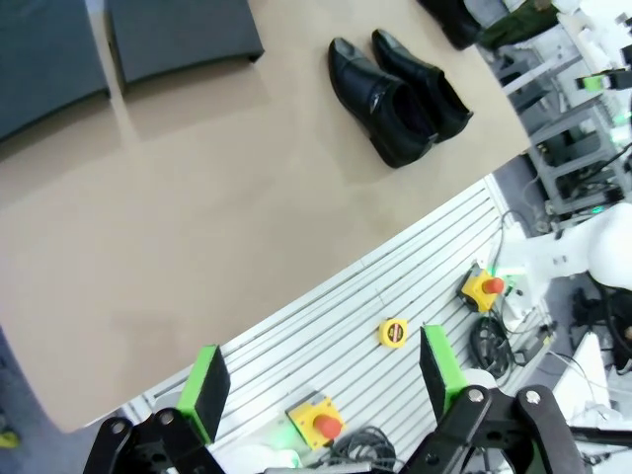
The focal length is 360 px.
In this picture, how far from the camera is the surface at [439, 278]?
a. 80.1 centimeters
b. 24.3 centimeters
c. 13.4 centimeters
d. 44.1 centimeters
a.
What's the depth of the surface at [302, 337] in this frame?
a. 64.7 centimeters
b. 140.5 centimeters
a.
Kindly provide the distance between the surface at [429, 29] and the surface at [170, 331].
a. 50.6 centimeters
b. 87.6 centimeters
b.
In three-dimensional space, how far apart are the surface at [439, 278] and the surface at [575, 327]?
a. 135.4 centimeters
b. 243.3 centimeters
b.
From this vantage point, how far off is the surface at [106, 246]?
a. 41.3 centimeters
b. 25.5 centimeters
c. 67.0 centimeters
a.
